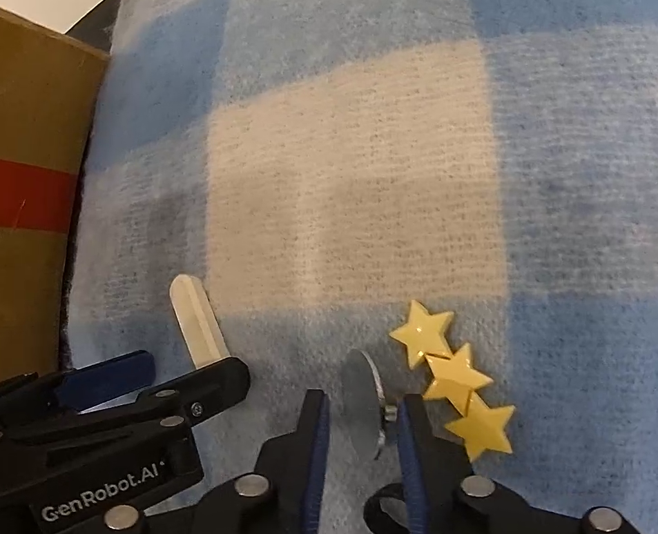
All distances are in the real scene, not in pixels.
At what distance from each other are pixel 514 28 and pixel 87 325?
274mm

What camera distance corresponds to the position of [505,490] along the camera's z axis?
0.231 feet

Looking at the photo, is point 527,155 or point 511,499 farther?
point 527,155

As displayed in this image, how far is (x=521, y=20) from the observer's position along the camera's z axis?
0.131 meters

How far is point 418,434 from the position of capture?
9.7 cm

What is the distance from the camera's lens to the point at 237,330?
0.178 metres

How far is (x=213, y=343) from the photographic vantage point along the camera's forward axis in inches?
6.93

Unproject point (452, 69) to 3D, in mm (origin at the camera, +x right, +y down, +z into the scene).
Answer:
(45, -75, 144)

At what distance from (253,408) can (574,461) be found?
12.7 cm

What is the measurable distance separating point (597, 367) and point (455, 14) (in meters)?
0.142

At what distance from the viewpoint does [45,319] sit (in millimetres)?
252

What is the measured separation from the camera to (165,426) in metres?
0.106

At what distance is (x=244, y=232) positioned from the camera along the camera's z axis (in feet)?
0.594

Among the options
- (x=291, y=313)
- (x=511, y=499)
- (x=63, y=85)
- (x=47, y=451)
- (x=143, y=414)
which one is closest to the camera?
(x=511, y=499)

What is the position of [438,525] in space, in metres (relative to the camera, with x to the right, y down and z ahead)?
(0.020, 0.048, 0.067)

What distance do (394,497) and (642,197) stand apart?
5.17 inches

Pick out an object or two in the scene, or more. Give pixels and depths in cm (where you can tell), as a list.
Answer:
- bar (195, 319): 18.2 cm
- small round metal mirror (364, 406)
- black ring (384, 521)

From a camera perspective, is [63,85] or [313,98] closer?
[313,98]
